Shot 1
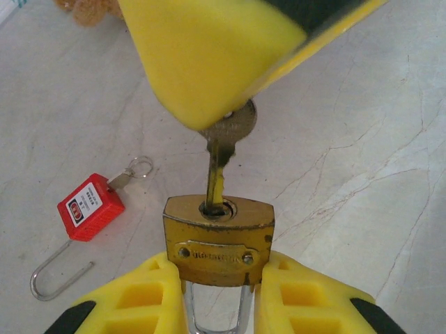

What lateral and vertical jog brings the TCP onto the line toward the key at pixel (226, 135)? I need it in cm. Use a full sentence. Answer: Relative to where the gripper currently aims, the key at pixel (226, 135) lies 0.1 cm to the right and 5.0 cm up.
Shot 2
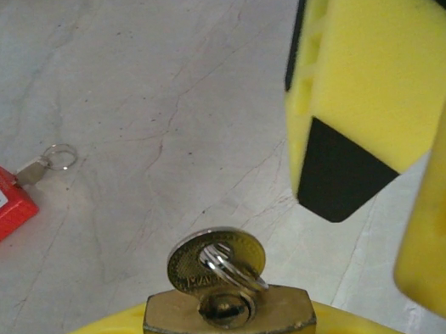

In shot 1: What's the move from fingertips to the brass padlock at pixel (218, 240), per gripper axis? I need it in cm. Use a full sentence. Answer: I can touch the brass padlock at pixel (218, 240) with my fingertips by moving 0.1 cm to the left, 2.4 cm up and 1.2 cm back.
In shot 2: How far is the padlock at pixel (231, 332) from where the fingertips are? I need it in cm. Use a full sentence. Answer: The padlock at pixel (231, 332) lies roughly 3.6 cm from the fingertips.
